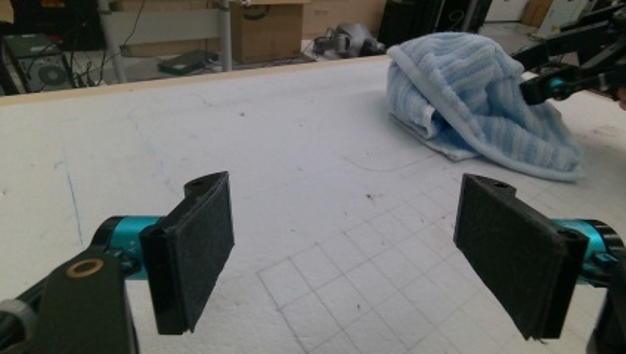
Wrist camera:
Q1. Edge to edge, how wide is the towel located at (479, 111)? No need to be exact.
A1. around 103 mm

